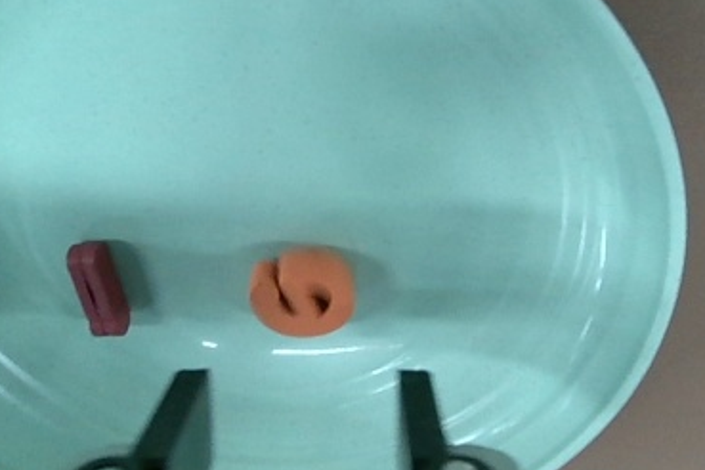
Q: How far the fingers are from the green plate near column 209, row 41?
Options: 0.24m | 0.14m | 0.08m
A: 0.08m
